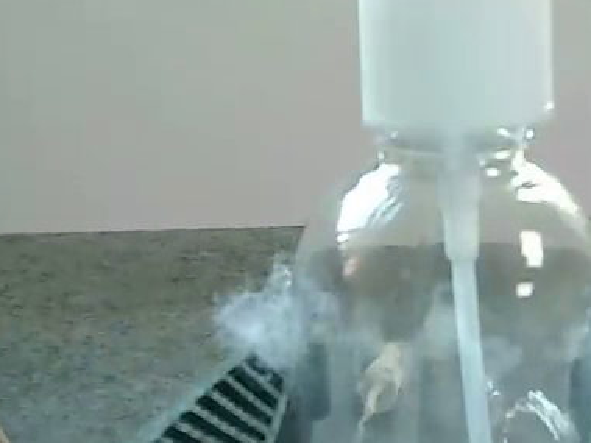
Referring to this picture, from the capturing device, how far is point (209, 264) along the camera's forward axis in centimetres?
45.5

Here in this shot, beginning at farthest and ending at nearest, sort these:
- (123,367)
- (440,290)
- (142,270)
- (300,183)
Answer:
1. (300,183)
2. (142,270)
3. (123,367)
4. (440,290)

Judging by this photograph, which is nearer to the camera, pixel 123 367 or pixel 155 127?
pixel 123 367

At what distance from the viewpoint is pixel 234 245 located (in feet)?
1.577

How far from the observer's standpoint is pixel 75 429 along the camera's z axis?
0.312 m

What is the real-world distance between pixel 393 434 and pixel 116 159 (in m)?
0.384

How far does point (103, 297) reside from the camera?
0.408m

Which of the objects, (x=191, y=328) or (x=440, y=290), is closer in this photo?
(x=440, y=290)

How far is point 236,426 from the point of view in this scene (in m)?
0.101

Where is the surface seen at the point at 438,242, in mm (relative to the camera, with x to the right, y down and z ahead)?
(18, 3, 89)

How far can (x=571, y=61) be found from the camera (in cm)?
54.0

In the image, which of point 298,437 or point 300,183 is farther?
point 300,183

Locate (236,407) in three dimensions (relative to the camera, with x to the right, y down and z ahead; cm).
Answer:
(-0.9, 2.7, 10.4)

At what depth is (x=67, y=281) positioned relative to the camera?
41.6 cm

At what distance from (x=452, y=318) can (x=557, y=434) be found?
0.022 meters

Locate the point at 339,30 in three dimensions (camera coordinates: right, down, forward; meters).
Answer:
(0.029, -0.126, 0.463)

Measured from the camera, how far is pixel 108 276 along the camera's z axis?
0.427 meters

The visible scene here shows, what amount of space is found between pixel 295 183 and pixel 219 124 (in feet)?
0.237

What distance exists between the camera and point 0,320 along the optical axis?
377mm

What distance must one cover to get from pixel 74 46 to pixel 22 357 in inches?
7.00

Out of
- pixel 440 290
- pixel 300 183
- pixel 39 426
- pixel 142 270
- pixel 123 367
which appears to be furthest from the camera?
pixel 300 183

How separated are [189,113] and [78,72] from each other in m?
0.069

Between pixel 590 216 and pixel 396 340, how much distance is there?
591 millimetres
